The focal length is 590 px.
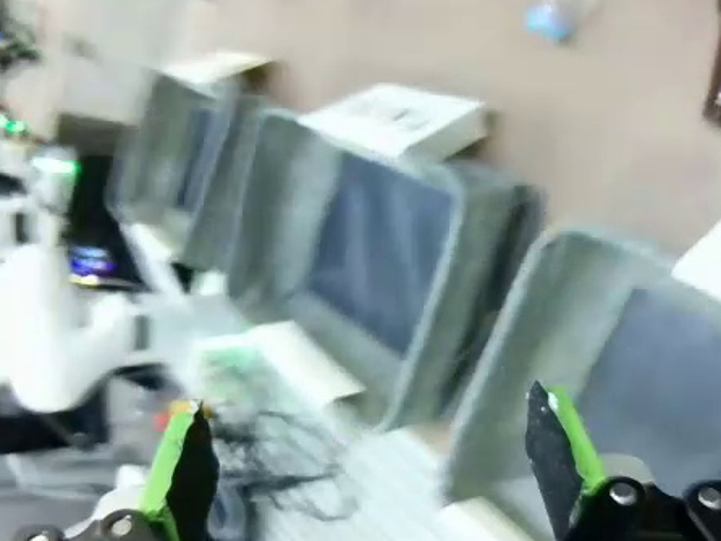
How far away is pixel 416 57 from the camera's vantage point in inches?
24.07

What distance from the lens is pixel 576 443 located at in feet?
0.395

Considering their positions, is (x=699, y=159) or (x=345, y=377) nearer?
(x=699, y=159)

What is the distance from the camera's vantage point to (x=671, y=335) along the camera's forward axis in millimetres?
351

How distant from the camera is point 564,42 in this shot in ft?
1.457

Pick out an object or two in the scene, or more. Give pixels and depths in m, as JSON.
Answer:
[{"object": "CAN basket", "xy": [508, 393], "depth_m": 0.388}]

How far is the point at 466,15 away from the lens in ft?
1.793

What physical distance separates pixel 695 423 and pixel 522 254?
196 mm

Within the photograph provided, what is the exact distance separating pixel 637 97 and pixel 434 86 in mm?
246

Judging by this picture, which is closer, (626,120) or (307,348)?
(626,120)

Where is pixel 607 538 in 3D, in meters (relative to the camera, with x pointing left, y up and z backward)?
(-0.043, -0.046, -0.088)

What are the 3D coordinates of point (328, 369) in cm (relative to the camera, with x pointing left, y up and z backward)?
(3.1, -9.7, -57.4)

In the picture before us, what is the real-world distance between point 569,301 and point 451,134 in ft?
0.611

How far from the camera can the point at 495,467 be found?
408 mm

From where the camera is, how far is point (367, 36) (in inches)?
27.05

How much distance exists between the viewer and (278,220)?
682mm

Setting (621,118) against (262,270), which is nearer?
(621,118)

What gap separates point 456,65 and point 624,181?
238mm
